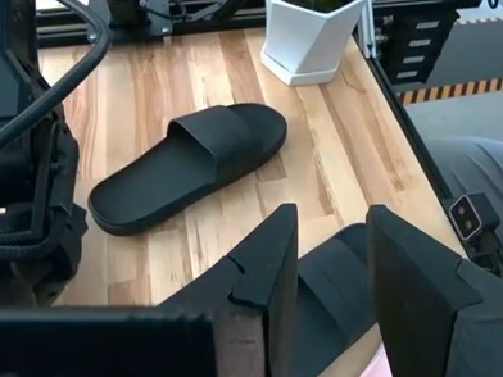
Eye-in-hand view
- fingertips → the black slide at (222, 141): 15.5 inches
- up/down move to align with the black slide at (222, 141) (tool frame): down: 3.9 inches
